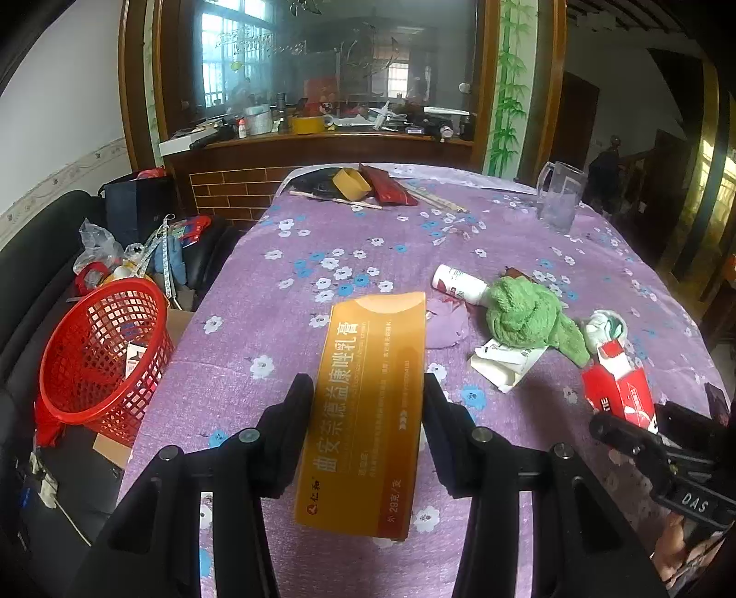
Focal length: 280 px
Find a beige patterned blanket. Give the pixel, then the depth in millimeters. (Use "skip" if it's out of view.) skip
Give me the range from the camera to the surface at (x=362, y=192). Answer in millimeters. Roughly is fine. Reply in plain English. Around 509mm.
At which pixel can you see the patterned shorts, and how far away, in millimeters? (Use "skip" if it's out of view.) skip
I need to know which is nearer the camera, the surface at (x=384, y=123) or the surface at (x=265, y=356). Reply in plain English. Should be the surface at (x=265, y=356).
